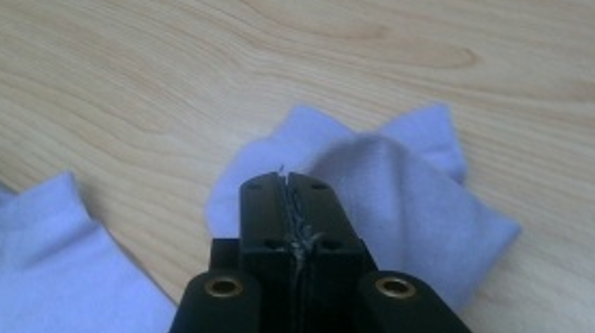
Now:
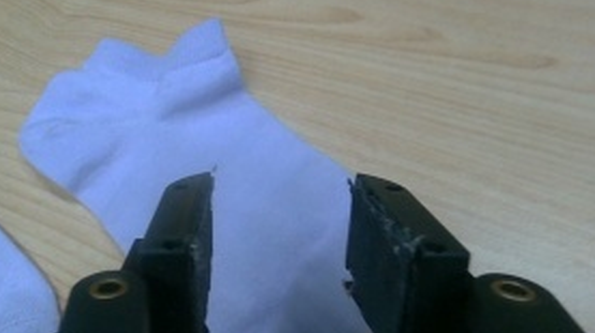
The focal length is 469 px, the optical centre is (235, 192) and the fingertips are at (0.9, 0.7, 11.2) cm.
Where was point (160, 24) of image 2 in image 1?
[355, 89]
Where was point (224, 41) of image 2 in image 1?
[450, 132]
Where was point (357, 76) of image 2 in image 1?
out of view
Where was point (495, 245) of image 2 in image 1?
out of view
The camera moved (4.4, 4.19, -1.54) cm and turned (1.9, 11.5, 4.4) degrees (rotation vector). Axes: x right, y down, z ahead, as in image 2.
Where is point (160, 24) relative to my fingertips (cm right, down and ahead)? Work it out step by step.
Same point in image 1: (355, 89)
Lens distortion: small
Without the rotation = (355, 89) rotated by (-1.9, -11.5, -4.4) degrees = (251, 103)
Shift in x = 251 - 160 = 91 px
Pixels from centre = 251 - 235 = 16 px
Depth = (focal length × move right - pixels from centre × move ahead) / shift = (469 × 4.4 - 16 × (-1.54)) / 91 = (2063.6 - (-24.64)) / 91 = 2088.24 / 91 = 22.9 cm
Right of the camera = (x - centre x) × depth / focal length = (160 - 235) × 22.9 / 469 = -3.7 cm
Down from the camera = (y - centre y) × depth / focal length = (24 - 192) × 22.9 / 469 = -8.2 cm
Offset = (right, down, depth) - fingertips = (-3.7, -8.2, 22.9) - (0.9, 0.7, 11.2) = (-4.6, -8.9, 11.7) cm
If I closed now, would that point be between the fingertips? no
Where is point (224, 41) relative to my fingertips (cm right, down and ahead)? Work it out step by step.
Same point in image 1: (450, 132)
Lens distortion: small
Without the rotation = (450, 132) rotated by (-1.9, -11.5, -4.4) degrees = (340, 139)
Shift in x = 340 - 224 = 116 px
Pixels from centre = 340 - 235 = 105 px
Depth = (focal length × move right - pixels from centre × move ahead) / shift = (469 × 4.4 - 105 × (-1.54)) / 116 = (2063.6 - (-161.7)) / 116 = 2225.3 / 116 = 19.2 cm
Right of the camera = (x - centre x) × depth / focal length = (224 - 235) × 19.2 / 469 = -0.5 cm
Down from the camera = (y - centre y) × depth / focal length = (41 - 192) × 19.2 / 469 = -6.2 cm
Offset = (right, down, depth) - fingertips = (-0.5, -6.2, 19.2) - (0.9, 0.7, 11.2) = (-1.4, -6.9, 8.0) cm
If I closed now, would that point be between the fingertips? no
